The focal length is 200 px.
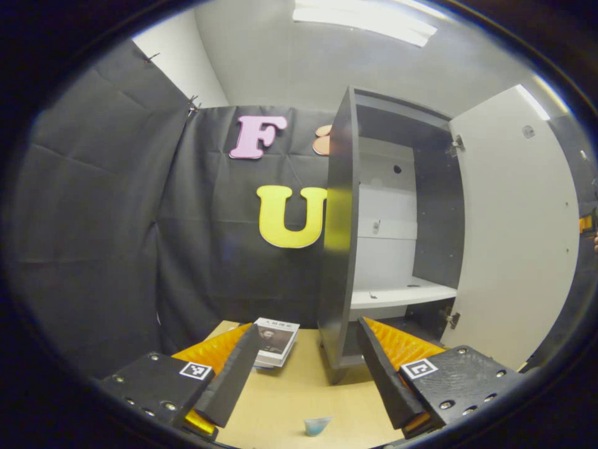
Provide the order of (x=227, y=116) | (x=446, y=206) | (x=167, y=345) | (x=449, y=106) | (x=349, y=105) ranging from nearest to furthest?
(x=349, y=105)
(x=446, y=206)
(x=167, y=345)
(x=227, y=116)
(x=449, y=106)

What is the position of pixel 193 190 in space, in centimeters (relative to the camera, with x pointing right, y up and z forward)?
(-54.1, 19.8, 90.3)

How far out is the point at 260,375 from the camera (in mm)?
456

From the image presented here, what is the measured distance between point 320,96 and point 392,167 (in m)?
2.240

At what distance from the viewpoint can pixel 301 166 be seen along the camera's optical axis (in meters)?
1.006

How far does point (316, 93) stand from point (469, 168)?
8.373ft

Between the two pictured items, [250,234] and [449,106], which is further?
[449,106]

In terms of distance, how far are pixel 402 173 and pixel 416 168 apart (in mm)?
78

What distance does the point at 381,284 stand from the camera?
0.713 m

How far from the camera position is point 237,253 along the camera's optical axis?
2.923ft

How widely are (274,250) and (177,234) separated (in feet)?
1.630

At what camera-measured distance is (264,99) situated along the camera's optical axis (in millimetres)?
2365

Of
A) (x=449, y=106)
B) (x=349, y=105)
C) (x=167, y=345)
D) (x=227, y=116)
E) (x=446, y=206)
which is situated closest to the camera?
(x=349, y=105)

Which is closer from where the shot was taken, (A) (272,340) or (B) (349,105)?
(B) (349,105)

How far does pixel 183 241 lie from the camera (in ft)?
2.802

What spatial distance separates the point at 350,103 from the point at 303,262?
29.54 inches

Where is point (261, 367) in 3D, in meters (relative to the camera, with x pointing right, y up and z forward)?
(-0.119, -0.497, 0.453)

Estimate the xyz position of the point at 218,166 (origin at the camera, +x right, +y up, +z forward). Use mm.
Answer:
(-429, 353, 961)

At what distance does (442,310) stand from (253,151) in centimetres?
118.1

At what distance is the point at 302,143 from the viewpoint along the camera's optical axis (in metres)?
1.037

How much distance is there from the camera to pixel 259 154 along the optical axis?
997 mm

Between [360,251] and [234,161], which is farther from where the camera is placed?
[234,161]

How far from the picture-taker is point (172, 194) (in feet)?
2.891
